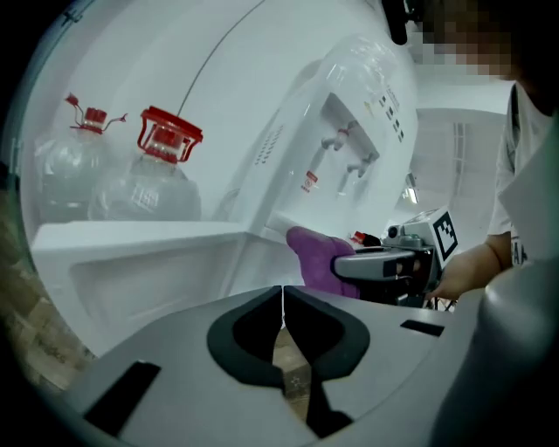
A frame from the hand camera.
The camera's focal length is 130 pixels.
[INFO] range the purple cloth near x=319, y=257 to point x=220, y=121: 48.4 centimetres
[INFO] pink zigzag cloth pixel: Not in this picture
